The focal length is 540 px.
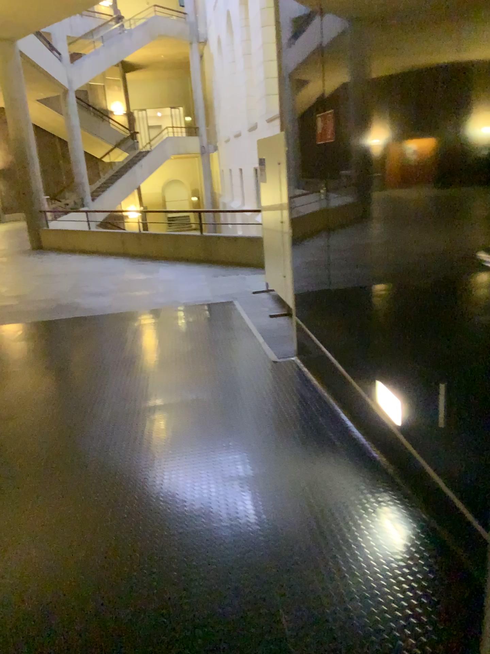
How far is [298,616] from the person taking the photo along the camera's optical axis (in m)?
1.64

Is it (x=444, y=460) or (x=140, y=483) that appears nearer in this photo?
(x=444, y=460)

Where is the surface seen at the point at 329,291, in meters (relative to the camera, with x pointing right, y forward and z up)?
(0.51, 3.20, 0.17)

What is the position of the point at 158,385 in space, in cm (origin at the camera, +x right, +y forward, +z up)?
(-60, 381, -46)

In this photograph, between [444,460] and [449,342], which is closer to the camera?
[449,342]

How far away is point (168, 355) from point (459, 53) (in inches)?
132

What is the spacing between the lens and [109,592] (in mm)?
1804

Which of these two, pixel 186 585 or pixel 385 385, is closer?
pixel 186 585

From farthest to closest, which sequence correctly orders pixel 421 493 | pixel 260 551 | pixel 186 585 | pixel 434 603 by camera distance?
1. pixel 421 493
2. pixel 260 551
3. pixel 186 585
4. pixel 434 603

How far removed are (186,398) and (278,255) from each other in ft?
5.16

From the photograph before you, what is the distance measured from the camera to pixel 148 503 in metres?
2.34

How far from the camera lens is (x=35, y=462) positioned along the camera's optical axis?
2.80 m

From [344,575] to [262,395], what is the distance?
1775 mm

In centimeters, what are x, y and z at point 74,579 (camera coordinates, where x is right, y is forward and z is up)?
(-59, 188, -90)

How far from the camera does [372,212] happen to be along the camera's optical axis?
7.76 ft

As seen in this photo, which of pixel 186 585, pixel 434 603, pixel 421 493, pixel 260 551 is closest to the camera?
pixel 434 603

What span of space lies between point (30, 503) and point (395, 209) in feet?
6.65

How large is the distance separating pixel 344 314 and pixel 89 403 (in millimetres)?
1742

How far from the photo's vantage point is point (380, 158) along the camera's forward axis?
7.19 ft

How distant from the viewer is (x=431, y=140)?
1.74 metres

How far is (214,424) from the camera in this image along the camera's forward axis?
123 inches

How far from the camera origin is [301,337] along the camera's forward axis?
4047 millimetres

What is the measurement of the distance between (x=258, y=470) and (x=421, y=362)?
3.21 ft
